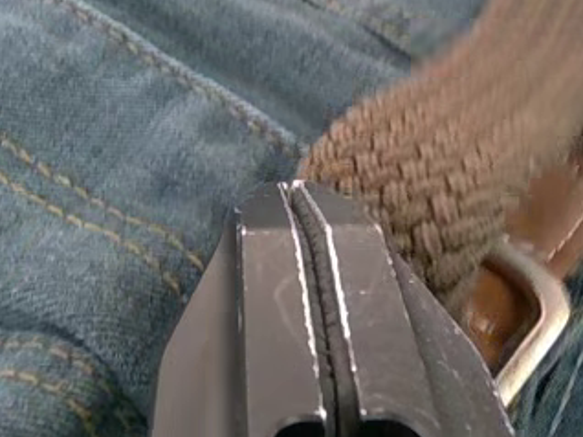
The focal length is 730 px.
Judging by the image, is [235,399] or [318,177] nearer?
[235,399]

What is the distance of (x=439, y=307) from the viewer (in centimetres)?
7.2

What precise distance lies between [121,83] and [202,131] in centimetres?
1.9

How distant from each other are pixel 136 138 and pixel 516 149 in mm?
63

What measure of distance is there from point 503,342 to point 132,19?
0.096 m

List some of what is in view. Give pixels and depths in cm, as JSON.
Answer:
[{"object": "buckle", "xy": [525, 316], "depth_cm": 10.4}]

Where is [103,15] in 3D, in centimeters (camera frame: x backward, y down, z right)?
(-14.4, -4.2, -3.9)

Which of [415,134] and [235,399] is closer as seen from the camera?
[235,399]

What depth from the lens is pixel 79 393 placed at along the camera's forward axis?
0.096 m

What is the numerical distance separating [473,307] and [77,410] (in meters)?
0.055

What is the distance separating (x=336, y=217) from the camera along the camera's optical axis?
0.080m

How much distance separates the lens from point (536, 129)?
108 mm

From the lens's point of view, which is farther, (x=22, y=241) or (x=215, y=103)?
(x=215, y=103)

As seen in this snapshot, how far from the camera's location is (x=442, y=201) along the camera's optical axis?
9.6cm

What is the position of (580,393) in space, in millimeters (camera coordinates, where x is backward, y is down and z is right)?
(-117, 27, 44)

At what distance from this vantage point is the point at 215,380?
63mm

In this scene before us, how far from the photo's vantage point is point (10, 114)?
12.4cm

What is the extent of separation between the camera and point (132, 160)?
123 millimetres
